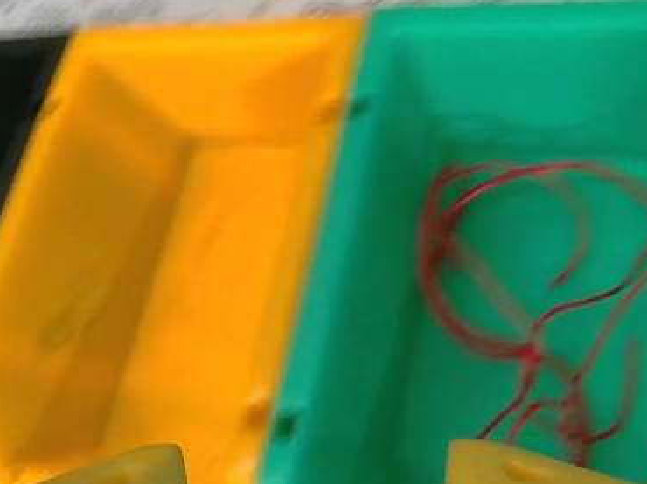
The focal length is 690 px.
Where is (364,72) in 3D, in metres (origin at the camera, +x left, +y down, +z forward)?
(-0.012, -0.049, 0.197)

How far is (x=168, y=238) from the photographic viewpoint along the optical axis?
29.9cm

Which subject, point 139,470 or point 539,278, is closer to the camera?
point 139,470

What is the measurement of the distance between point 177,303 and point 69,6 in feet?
0.702

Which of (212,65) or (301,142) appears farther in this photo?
(301,142)

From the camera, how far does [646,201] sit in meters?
0.228

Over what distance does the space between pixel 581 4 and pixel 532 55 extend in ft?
0.061

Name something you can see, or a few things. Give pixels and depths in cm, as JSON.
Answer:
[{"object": "green bin", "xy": [583, 14], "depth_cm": 17.7}]

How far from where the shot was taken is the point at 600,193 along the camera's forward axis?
23.5 cm

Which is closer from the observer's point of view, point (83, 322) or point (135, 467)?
point (135, 467)

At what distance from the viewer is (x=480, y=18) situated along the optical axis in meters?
0.188

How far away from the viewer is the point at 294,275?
185 millimetres

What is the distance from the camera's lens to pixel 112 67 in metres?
0.256

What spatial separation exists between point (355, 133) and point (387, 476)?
11.3cm

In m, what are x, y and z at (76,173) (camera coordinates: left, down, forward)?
(0.092, -0.025, 0.251)

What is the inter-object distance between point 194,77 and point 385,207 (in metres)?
0.096

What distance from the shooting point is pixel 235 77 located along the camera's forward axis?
0.801 feet

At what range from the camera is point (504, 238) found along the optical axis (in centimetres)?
24.2
